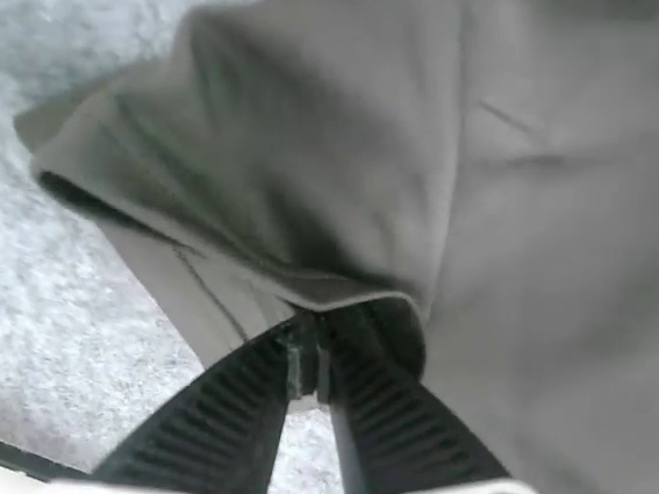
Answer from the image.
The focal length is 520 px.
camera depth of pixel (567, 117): 12.0 cm.
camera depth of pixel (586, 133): 12.1 cm.
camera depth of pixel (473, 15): 10.9 cm.
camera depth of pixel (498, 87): 11.8 cm.
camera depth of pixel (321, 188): 13.4 cm.
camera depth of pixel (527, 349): 15.3 cm.
